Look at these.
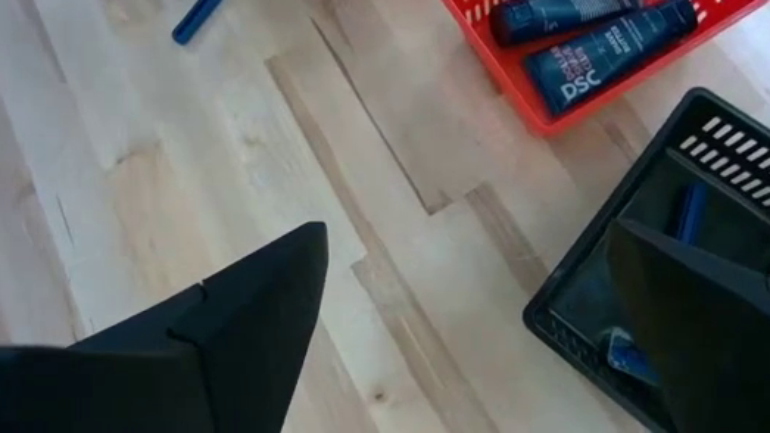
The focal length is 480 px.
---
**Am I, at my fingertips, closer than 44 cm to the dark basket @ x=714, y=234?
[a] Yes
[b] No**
[a]

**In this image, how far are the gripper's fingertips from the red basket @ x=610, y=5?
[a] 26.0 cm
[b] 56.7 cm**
[a]

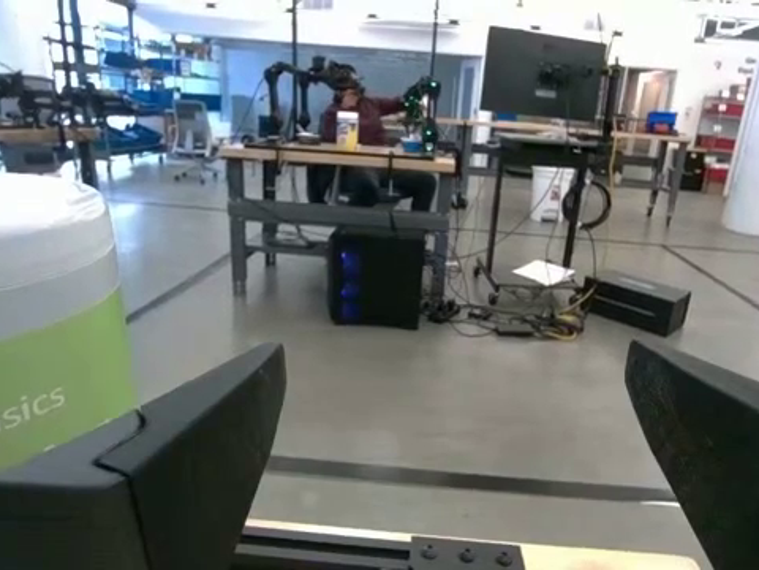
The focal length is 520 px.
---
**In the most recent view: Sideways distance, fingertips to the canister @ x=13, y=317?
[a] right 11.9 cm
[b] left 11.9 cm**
[b]

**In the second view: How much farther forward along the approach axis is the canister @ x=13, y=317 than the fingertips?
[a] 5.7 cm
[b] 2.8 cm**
[b]

